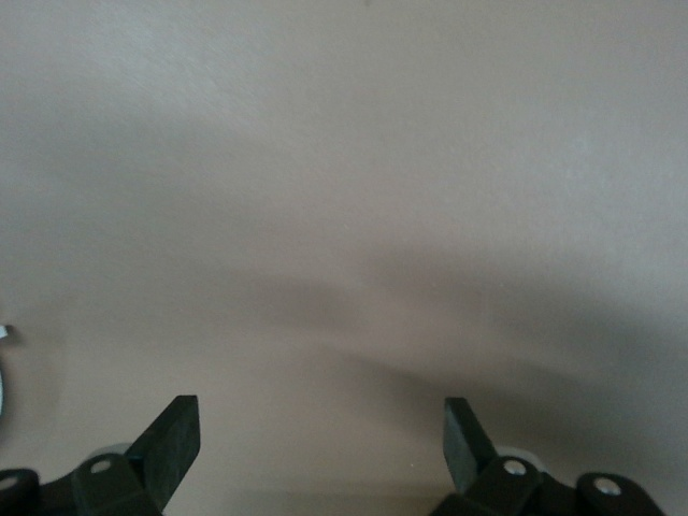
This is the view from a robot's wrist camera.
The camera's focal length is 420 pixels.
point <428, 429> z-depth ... 28 centimetres
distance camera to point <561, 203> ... 24 centimetres
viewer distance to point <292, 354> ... 27 centimetres
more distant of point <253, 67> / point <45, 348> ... point <45, 348>
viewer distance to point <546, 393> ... 27 centimetres
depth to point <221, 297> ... 26 centimetres
